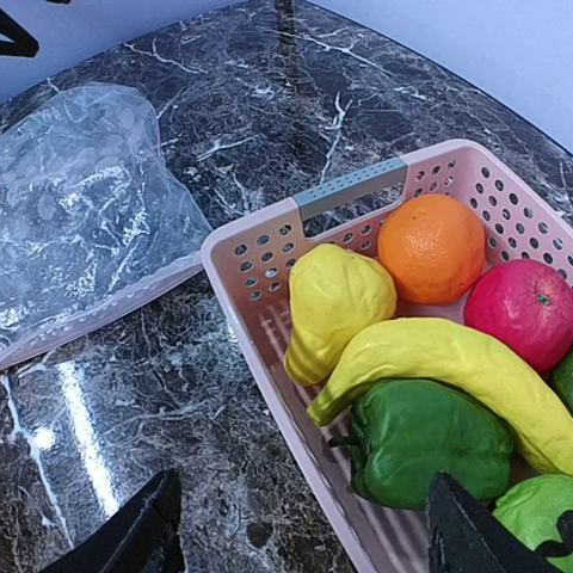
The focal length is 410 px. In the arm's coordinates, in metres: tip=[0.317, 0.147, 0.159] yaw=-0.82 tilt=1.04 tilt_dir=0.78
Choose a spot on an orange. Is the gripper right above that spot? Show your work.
Orange: at (431, 239)
Spot straight below the gripper: (316, 514)
Gap right in the picture ≈ 0.074 m
Gap up in the picture ≈ 0.148 m
Picture right, in the arm's axes = (cos(yaw), sin(yaw)) = (cos(-0.82), sin(-0.82)) = (0.682, -0.731)
Picture up, in the arm's axes = (-sin(yaw), cos(yaw)) = (0.731, 0.682)
Move = gap right × picture right + gap up × picture up = 0.074 × (0.682, -0.731) + 0.148 × (0.731, 0.682) = (0.159, 0.047) m
New position = tip + move = (0.317, 0.147) + (0.159, 0.047) = (0.476, 0.194) m
Length of the move = √(0.159² + 0.047²) = 0.166 m
Lined up (within 0.02 m)? 0.166 ≥ 0.02, so no
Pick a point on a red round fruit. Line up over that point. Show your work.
Red round fruit: at (522, 303)
Spot straight below the gripper: (316, 514)
Gap right in the picture ≈ 0.121 m
Gap up in the picture ≈ 0.100 m
Picture right, in the arm's axes = (cos(yaw), sin(yaw)) = (cos(-0.82), sin(-0.82)) = (0.682, -0.731)
Picture up, in the arm's axes = (-sin(yaw), cos(yaw)) = (0.731, 0.682)
Move = gap right × picture right + gap up × picture up = 0.121 × (0.682, -0.731) + 0.100 × (0.731, 0.682) = (0.156, -0.020) m
New position = tip + move = (0.317, 0.147) + (0.156, -0.020) = (0.473, 0.127) m
Length of the move = √(0.156² + (-0.020)²) = 0.157 m
Lined up to begin with (within 0.02 m)? 0.157 ≥ 0.02, so no
